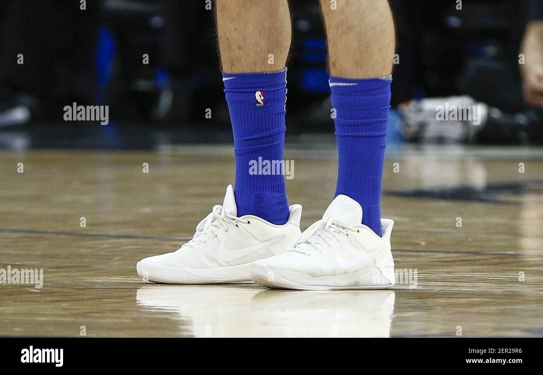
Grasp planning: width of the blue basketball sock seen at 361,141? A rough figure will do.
0.1 metres
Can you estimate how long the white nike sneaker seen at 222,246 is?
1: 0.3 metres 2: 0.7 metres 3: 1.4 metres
1
